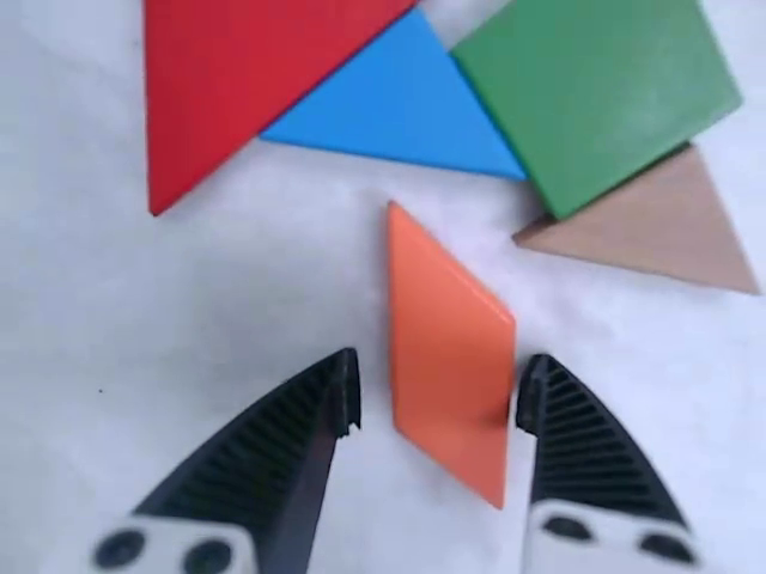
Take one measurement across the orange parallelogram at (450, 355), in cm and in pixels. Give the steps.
Physical span ≈ 2.4 cm
Edge pixels: (389, 356), (514, 354)
Apparent span = sqrt((514 - 389)^2 + (356 - 354)^2) = 125 px
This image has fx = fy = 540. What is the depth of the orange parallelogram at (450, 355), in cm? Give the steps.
Distance from the camera = focal length * physical span / apparent span = 540 * 2.4 / 125 = 10.4 cm
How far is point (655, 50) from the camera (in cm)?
7.8
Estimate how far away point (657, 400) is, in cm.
11.6
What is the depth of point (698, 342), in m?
0.109
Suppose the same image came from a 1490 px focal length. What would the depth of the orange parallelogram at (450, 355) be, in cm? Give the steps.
Distance from the camera = focal length * physical span / apparent span = 1490 * 2.4 / 125 = 28.6 cm
